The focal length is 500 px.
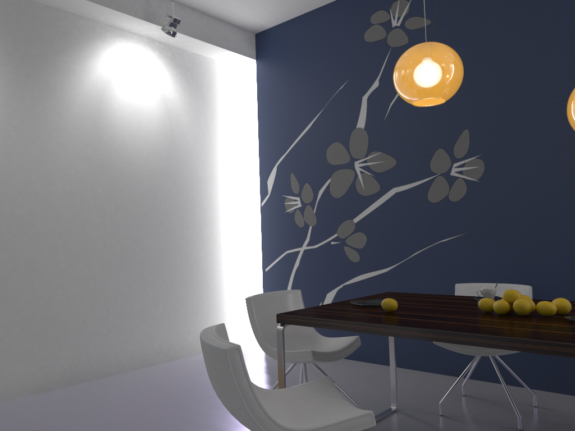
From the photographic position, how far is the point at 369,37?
4645mm

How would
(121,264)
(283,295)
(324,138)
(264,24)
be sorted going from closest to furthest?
1. (283,295)
2. (121,264)
3. (324,138)
4. (264,24)

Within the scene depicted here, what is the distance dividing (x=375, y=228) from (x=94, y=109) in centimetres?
275

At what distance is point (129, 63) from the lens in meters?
4.75

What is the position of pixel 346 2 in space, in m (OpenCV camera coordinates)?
(0.57, -2.06, 4.82)

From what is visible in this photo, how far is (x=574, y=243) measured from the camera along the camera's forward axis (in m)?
3.51

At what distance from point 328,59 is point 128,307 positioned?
3.07m

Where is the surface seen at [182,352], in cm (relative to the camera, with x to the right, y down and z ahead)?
(-106, 138, 501)

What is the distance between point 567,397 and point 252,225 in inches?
140

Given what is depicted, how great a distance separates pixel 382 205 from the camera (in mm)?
4527

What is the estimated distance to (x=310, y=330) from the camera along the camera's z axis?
11.3 feet

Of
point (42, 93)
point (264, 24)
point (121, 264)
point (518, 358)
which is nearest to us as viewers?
point (518, 358)

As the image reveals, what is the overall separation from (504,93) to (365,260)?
184 centimetres

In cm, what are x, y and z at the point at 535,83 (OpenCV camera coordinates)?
(184, -98, 369)

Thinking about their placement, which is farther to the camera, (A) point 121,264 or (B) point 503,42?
(A) point 121,264

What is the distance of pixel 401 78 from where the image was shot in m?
2.55

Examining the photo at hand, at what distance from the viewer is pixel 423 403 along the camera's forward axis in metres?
3.43

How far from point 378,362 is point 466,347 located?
5.16 feet

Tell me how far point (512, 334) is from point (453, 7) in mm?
3186

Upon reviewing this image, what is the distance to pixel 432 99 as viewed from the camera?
2.75 m

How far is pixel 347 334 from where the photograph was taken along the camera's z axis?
187 inches

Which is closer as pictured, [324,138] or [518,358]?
[518,358]

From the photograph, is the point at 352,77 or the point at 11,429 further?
the point at 352,77
